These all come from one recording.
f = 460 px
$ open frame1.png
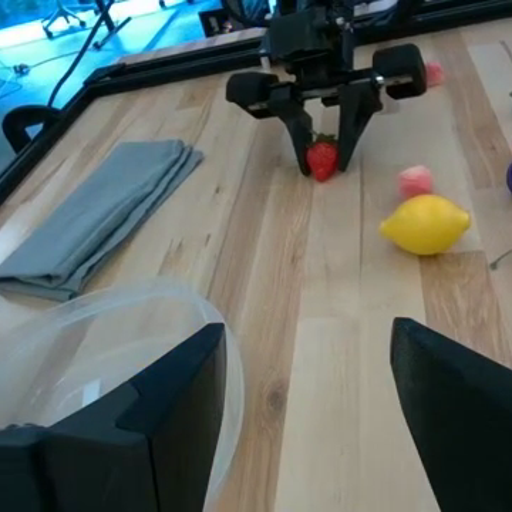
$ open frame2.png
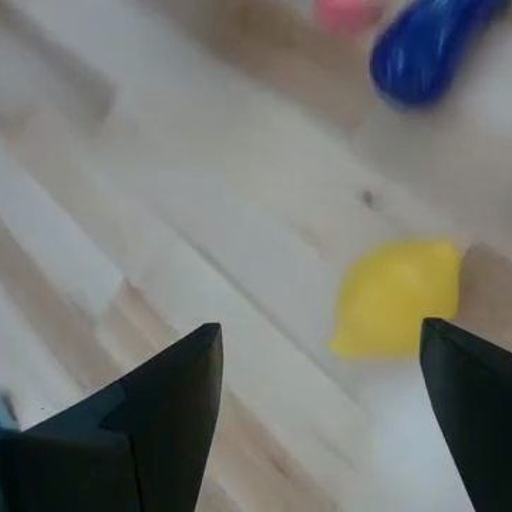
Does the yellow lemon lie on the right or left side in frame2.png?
right
